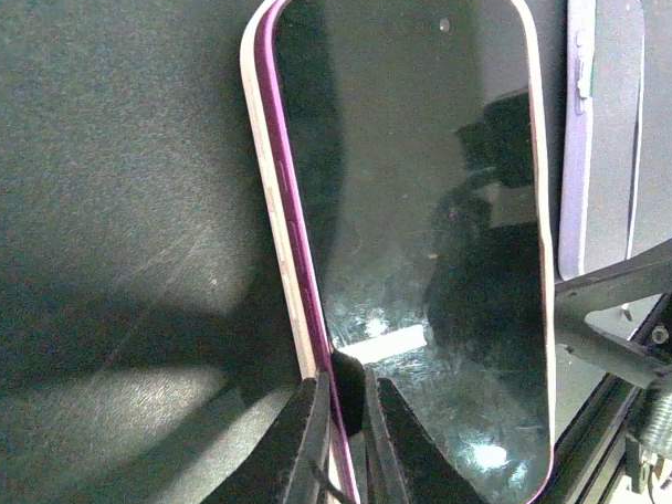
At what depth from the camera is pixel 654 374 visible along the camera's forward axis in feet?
0.441

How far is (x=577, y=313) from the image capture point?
5.04 inches

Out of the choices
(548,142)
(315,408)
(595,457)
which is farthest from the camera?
(595,457)

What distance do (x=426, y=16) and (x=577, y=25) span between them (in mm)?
147

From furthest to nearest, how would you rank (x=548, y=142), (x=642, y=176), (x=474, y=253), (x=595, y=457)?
(x=642, y=176) → (x=595, y=457) → (x=548, y=142) → (x=474, y=253)

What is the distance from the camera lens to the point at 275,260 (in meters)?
0.101

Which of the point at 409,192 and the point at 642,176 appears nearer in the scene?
the point at 409,192

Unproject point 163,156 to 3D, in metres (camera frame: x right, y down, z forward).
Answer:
(-0.033, -0.018, 0.083)

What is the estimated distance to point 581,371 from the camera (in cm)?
24.7

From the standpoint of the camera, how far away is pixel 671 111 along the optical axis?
34.5 cm

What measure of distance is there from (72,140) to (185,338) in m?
0.042

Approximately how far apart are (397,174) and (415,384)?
0.048 metres

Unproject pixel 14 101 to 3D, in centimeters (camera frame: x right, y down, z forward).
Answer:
(-5.0, -2.3, 6.7)

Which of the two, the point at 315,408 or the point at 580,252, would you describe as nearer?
the point at 315,408

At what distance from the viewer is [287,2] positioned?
77mm

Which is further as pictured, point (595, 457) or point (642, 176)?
point (642, 176)

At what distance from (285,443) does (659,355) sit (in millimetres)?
142

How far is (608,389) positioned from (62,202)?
33.1 cm

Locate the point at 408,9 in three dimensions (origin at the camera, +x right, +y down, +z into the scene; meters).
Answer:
(0.015, -0.049, 0.087)

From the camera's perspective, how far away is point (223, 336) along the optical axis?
9.4cm

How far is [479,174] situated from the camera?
0.102 m

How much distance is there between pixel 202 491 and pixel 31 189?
2.70 inches

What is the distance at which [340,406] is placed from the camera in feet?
0.299
